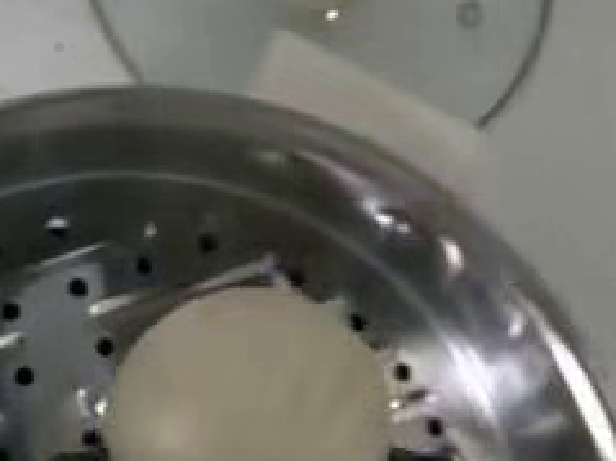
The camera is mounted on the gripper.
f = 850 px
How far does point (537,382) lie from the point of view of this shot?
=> Approximately 25.8 cm.
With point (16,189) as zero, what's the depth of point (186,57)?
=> I'd say 18.6 cm.
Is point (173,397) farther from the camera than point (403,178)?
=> no
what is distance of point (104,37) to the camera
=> Roughly 46.1 cm.
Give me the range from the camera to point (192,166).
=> Roughly 28.4 cm.
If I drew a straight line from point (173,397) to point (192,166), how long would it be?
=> The distance is about 9.3 cm.
